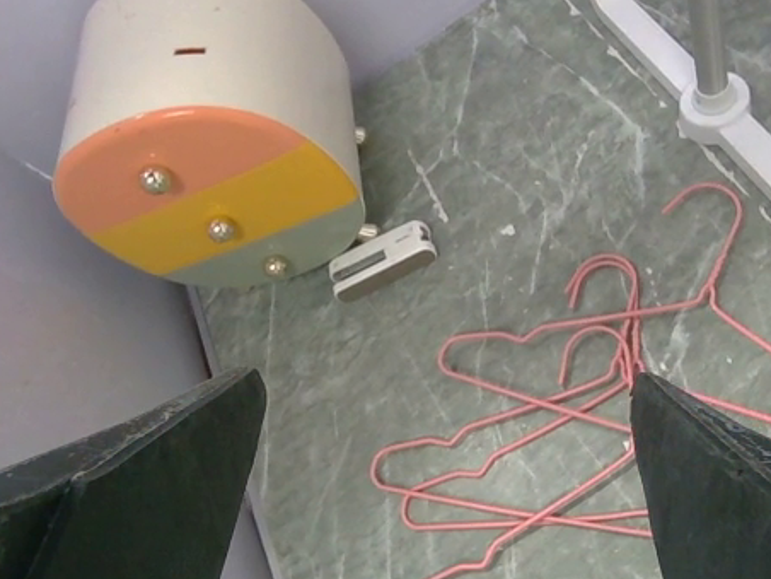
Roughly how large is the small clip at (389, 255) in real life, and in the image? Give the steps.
True size: about 10.4 cm
Endpoints: (333, 284), (430, 236)
Size in pixels = sqrt((430 - 333)^2 + (284 - 236)^2) = 108 px
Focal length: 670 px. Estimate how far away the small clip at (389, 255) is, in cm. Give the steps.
Distance = focal length * true size / size in pixels = 670 * 10.4 / 108 = 64.5 cm
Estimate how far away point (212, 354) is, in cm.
69.6
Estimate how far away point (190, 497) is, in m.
0.119
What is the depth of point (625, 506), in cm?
49.5
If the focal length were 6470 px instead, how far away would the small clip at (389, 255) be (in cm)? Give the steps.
Distance = focal length * true size / size in pixels = 6470 * 10.4 / 108 = 623.0 cm
